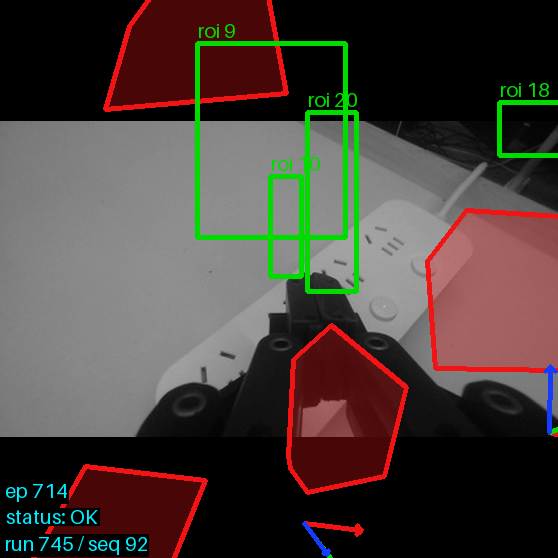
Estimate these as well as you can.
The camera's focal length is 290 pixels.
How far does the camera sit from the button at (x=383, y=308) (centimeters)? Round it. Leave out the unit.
15
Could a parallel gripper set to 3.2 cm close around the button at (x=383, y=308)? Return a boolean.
True
